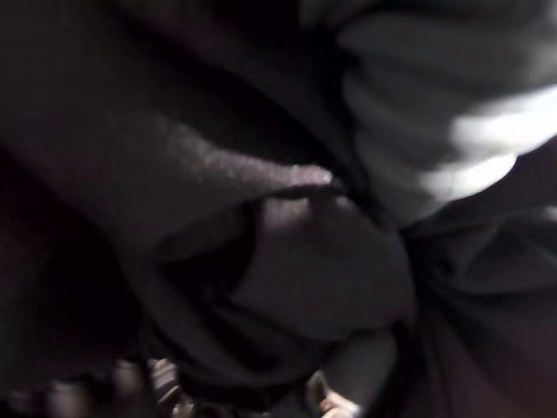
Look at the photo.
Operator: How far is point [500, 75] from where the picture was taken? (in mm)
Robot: 48 mm
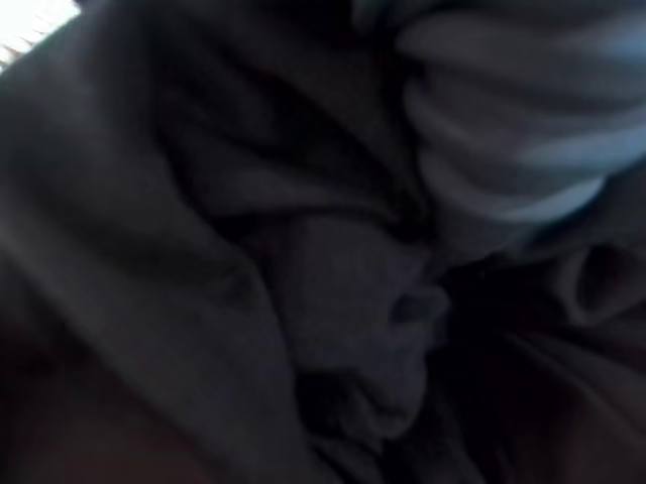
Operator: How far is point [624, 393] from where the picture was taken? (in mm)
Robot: 95 mm
